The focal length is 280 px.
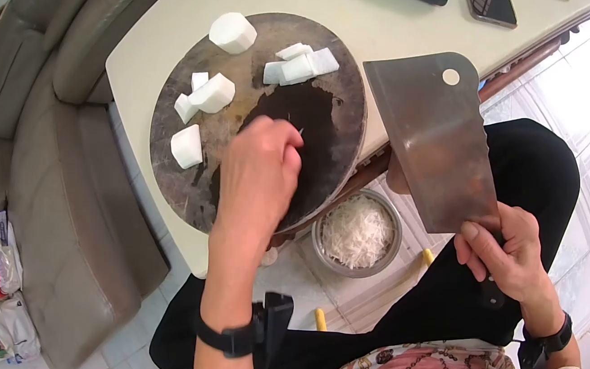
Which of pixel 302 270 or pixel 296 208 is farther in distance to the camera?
pixel 302 270

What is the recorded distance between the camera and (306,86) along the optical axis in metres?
0.311

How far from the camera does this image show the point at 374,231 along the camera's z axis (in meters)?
0.703

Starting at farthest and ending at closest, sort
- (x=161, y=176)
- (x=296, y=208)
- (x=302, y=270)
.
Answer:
(x=302, y=270), (x=161, y=176), (x=296, y=208)

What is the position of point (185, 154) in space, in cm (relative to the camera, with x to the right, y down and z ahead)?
(-13.9, -4.1, 33.5)

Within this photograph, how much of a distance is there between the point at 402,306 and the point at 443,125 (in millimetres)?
323

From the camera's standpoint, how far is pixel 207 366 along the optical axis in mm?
224

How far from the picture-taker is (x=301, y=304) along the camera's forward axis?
80.9 centimetres

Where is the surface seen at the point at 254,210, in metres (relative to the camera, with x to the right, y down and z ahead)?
(-0.034, 0.021, 0.227)

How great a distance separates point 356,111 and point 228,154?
145 millimetres

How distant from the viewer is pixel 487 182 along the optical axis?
0.180 metres

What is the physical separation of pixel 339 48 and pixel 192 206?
270 millimetres

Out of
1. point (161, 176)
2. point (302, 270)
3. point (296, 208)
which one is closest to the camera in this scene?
point (296, 208)

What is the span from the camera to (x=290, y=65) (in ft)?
1.006

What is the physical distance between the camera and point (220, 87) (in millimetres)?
319

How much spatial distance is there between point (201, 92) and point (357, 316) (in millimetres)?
752

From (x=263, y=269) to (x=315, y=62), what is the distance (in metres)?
0.696

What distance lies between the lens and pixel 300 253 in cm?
81.7

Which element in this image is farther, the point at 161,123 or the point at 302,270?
the point at 302,270

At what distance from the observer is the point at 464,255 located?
0.720ft

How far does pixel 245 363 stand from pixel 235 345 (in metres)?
0.034

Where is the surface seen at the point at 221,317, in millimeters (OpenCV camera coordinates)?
(-68, 116, 222)

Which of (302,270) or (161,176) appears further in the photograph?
(302,270)
